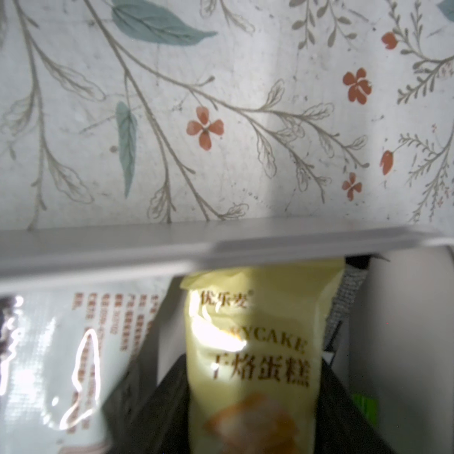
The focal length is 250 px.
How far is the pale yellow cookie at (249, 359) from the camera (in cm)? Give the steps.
True size ≈ 3.7 cm
Opposite edges: (186, 363), (321, 356)
Apparent size = √((321 - 186)² + (363 - 356)²) = 135 px
Distance = focal length · true size / apparent size = 250 · 3.7 / 135 = 6.9 cm
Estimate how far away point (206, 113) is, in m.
0.10
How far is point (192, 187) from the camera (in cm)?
10.1
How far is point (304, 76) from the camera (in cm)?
11.7
